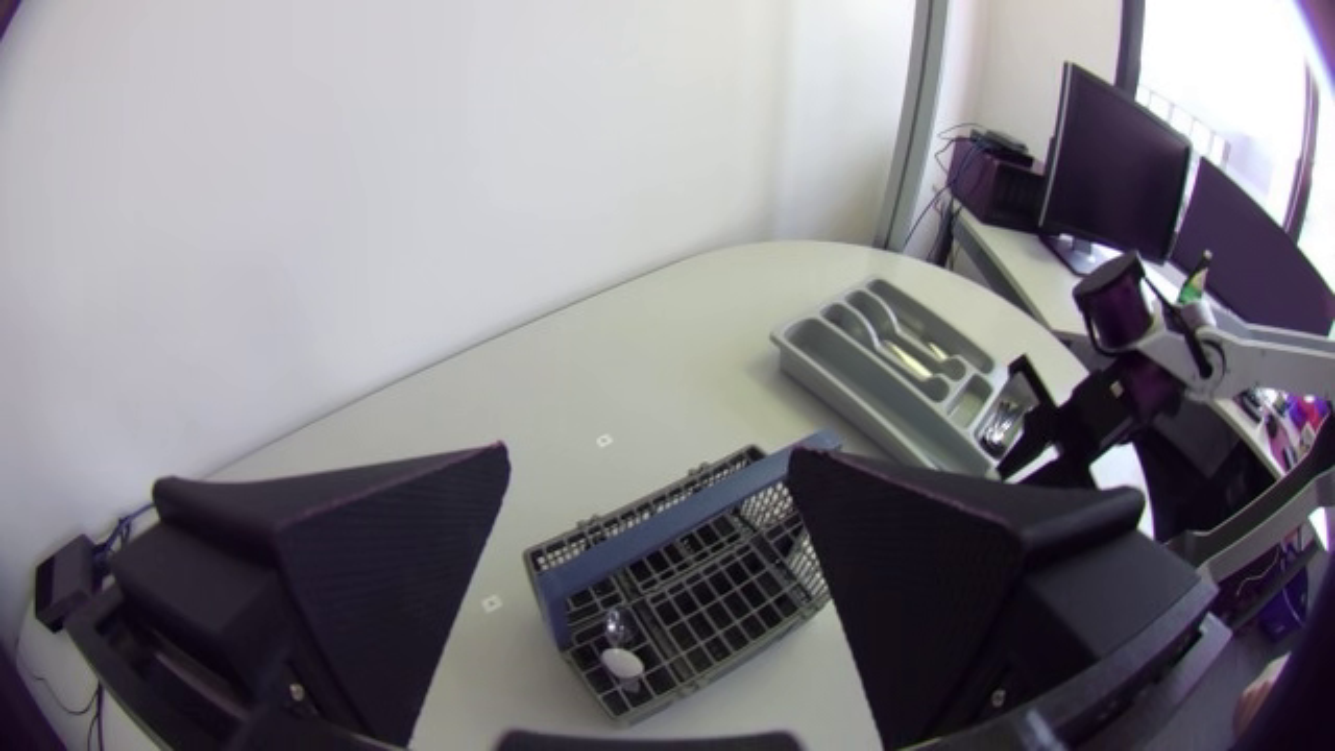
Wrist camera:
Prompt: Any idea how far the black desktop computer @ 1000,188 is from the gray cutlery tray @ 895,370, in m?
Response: 0.87

